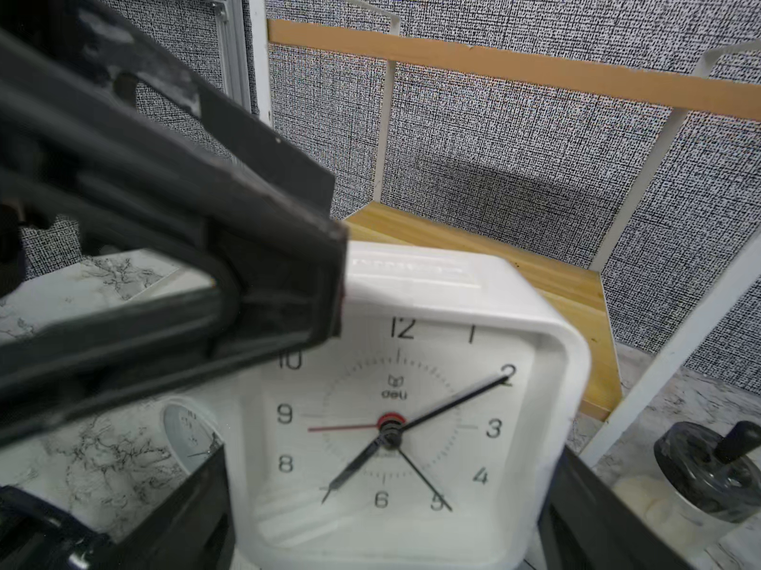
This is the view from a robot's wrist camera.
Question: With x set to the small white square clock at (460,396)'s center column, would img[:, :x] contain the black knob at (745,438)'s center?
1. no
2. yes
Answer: 1. no

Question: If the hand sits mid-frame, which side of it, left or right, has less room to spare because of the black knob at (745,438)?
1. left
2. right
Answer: 2. right

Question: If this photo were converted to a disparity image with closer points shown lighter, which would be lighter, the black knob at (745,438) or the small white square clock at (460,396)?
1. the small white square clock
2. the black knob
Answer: 1. the small white square clock

